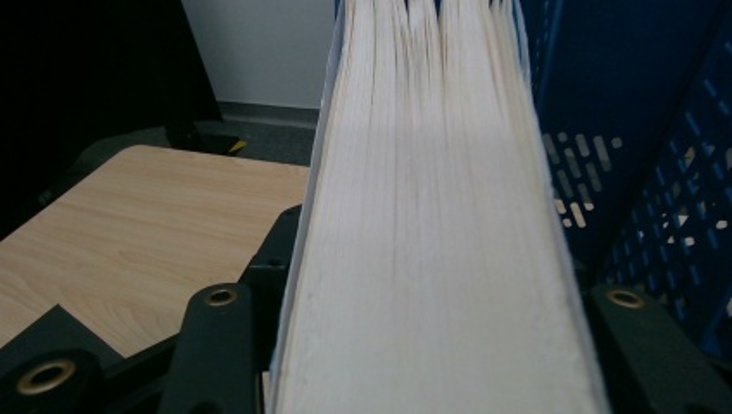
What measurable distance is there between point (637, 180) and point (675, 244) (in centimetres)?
7.2

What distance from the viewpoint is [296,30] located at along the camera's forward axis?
1.428 metres

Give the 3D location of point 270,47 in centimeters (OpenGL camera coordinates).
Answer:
(-38.0, 64.9, -150.7)

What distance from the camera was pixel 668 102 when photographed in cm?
21.7

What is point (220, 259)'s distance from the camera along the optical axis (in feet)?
1.255

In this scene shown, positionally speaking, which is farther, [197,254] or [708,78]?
[197,254]

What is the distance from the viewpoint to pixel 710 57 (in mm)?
187

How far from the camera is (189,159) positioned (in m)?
0.522

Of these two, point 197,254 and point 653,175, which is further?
point 197,254

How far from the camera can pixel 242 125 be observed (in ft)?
5.756

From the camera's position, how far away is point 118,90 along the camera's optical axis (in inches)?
57.53

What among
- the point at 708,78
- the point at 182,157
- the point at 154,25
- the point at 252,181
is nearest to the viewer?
the point at 708,78

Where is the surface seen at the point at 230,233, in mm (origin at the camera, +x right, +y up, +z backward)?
(-146, -28, -408)

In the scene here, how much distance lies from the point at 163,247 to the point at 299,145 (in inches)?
48.10

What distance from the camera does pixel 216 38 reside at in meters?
1.540

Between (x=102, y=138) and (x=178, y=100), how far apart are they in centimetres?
37.1

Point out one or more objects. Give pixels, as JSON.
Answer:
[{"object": "page block", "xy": [441, 214]}]

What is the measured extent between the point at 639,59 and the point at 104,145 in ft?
6.388
